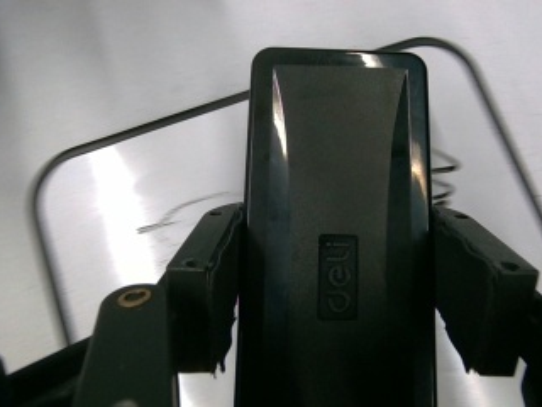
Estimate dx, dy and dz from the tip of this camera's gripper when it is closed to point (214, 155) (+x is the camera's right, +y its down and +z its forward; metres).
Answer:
(-0.036, -0.023, 0.018)

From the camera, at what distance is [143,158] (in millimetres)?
130

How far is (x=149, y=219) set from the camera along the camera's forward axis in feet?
0.415

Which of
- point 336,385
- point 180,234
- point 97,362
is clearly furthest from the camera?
point 180,234

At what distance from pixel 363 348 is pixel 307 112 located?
0.180 feet

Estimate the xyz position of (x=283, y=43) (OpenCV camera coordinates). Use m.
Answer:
(0.005, -0.061, 0.139)

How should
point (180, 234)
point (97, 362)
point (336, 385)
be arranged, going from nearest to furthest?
point (97, 362) < point (336, 385) < point (180, 234)

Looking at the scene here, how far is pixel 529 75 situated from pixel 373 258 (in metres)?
0.111

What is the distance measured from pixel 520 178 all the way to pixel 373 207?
0.259ft

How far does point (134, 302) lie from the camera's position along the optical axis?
60 mm

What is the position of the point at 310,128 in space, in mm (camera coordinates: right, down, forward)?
(10, -18, 87)

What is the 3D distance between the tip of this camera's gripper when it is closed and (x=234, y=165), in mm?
39

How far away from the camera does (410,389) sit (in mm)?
76

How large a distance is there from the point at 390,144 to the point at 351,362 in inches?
1.94

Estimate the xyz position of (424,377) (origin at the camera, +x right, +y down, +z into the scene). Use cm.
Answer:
(3.3, 3.7, 7.6)

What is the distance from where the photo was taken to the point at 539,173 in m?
0.127

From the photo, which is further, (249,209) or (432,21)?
(432,21)

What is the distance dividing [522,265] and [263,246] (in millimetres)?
51

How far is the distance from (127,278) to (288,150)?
0.073 metres

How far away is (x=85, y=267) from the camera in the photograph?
125mm

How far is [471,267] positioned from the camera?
67 mm

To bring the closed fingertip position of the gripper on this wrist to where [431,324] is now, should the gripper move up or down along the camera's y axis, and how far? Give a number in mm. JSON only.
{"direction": "down", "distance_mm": 20}

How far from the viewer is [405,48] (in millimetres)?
136

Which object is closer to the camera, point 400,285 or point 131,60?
point 400,285

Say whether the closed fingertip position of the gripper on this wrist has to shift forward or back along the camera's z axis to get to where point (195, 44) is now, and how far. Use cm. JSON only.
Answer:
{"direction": "forward", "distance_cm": 2.8}

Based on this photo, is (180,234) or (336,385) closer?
(336,385)

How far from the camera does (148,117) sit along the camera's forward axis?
0.444 ft
